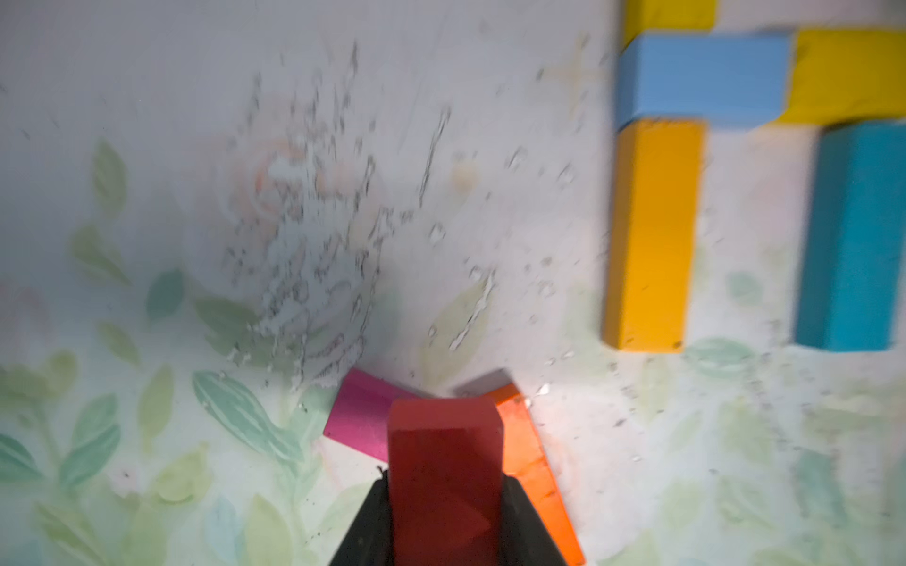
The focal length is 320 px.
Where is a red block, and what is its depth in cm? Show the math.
Position in the image: (445, 435)
Endpoints: (389, 481), (502, 481)
Span in the image = 502 - 389 = 113 px
Actual span ≈ 2.7 cm
Depth = focal length · actual span / span in the image = 320 · 2.7 / 113 = 7.6 cm
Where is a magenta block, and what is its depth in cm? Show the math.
Position in the image: (356, 421)
Endpoints: (353, 448), (383, 381)
Span in the image = √((383 - 353)² + (448 - 381)²) = 73 px
Actual span ≈ 3.4 cm
Depth = focal length · actual span / span in the image = 320 · 3.4 / 73 = 14.9 cm
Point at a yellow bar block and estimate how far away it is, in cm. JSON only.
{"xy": [684, 22], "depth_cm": 12.2}
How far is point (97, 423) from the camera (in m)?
0.156
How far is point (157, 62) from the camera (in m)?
0.136
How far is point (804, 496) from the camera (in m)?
0.163
